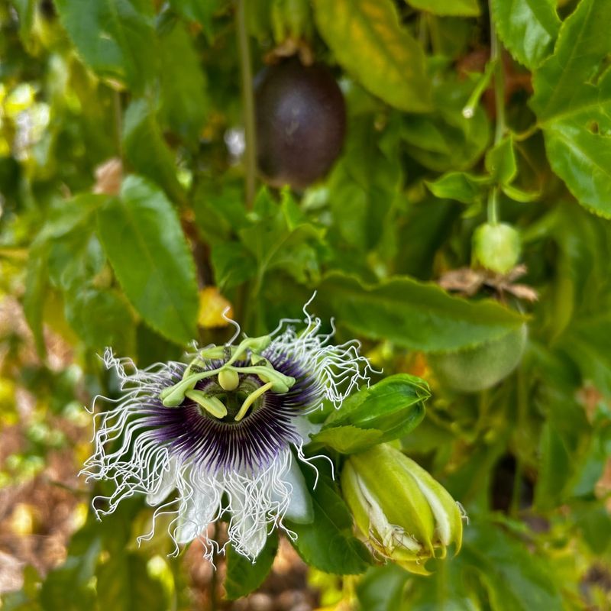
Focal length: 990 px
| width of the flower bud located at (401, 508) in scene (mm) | 19 |
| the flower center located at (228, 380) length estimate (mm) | 30 |
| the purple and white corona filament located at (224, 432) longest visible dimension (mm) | 72 |
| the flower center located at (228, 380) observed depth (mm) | 222 |
